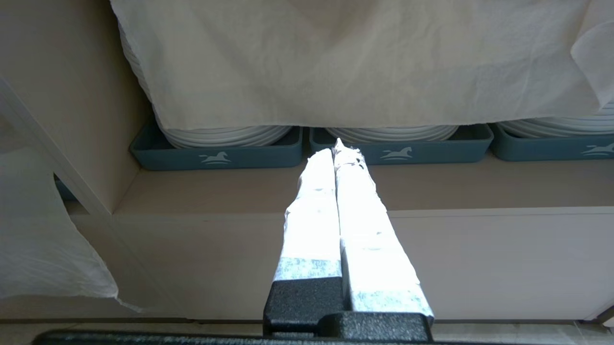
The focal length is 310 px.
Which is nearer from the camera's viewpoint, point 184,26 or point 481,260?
point 184,26

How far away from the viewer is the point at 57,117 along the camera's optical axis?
0.33 meters

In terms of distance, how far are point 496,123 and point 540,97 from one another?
6.5cm

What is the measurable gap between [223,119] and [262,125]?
0.05m

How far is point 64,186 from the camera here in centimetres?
40.4

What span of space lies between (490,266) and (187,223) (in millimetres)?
446

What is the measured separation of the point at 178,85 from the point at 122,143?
140mm

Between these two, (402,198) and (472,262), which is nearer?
(402,198)

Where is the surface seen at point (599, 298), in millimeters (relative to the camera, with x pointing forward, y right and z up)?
(519, 507, -218)

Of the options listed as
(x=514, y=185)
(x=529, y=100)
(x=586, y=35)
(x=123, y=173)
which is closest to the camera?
(x=586, y=35)

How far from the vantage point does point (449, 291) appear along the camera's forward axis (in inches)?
20.20

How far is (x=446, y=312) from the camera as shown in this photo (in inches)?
22.69

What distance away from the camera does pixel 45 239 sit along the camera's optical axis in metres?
0.43

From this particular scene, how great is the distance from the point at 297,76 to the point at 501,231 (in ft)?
1.09

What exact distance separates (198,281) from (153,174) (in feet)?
0.64

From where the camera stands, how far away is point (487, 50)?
327 mm

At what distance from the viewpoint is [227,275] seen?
1.616ft

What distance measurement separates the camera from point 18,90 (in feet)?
0.97

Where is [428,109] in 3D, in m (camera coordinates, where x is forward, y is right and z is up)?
(0.378, 0.150, 0.080)

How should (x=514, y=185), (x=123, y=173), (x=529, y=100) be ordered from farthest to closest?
(x=123, y=173) → (x=514, y=185) → (x=529, y=100)

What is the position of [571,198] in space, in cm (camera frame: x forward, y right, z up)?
(37.8, 33.3, -3.2)

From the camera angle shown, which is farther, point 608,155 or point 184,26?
point 608,155

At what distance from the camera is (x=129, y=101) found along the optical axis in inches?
17.69
